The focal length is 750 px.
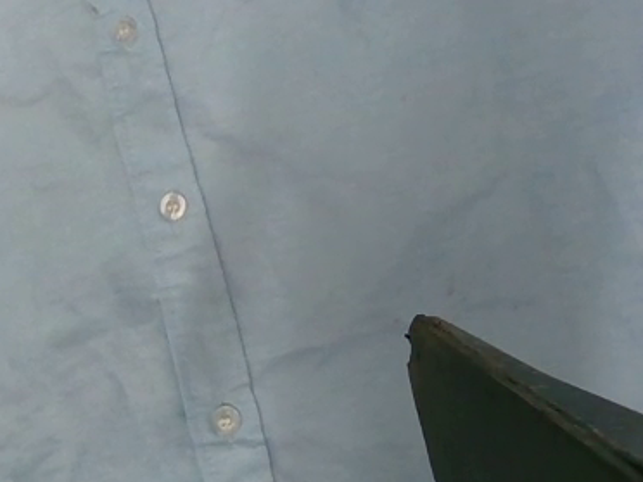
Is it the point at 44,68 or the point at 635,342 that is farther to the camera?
the point at 44,68

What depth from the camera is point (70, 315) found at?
0.312 meters

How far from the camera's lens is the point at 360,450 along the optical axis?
11.51 inches

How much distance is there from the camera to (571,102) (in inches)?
11.81

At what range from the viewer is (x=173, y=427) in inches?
11.79

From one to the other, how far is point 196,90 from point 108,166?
5.1 cm

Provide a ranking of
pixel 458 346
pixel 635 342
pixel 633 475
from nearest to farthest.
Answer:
1. pixel 633 475
2. pixel 458 346
3. pixel 635 342

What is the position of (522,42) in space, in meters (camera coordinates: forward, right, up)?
(0.305, 0.076, 0.077)

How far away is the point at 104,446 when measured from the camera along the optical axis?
11.80 inches

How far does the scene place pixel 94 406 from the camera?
0.303m

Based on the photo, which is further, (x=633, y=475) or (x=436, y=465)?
(x=436, y=465)

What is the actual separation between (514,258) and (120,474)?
0.583 feet

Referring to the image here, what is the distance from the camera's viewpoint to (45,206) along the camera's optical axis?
32.1cm

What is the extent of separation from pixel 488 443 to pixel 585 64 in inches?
8.75

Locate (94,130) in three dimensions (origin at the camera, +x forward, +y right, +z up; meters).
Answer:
(0.322, -0.102, 0.050)

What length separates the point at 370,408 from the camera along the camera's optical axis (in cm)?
29.4

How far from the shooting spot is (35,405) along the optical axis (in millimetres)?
306

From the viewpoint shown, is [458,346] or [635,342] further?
[635,342]

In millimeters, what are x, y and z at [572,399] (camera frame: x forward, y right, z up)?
(105, 33, -21)

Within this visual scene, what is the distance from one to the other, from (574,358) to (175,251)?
15.8cm

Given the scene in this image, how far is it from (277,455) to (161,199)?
0.380ft

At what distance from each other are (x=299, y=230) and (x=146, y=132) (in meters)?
0.081

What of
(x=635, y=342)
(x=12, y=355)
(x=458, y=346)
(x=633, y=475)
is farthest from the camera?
(x=12, y=355)
